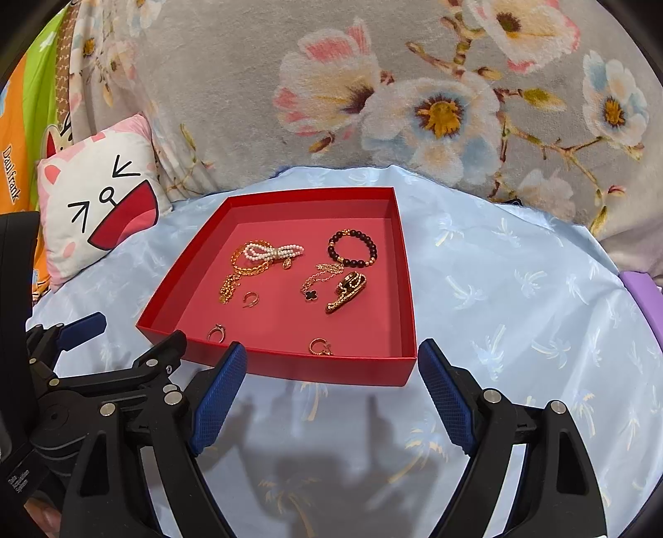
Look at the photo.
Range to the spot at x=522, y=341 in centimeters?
19.5cm

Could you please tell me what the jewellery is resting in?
The jewellery is resting in a shallow, open tray.

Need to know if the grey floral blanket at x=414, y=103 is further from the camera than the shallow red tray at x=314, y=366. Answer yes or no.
yes

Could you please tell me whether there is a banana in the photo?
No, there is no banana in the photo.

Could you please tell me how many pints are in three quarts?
Six pints

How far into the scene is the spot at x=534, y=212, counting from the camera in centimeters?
31.8cm

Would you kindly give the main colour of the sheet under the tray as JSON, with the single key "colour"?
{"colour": "light blue"}

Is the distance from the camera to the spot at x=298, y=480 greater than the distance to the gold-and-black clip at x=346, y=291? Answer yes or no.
no

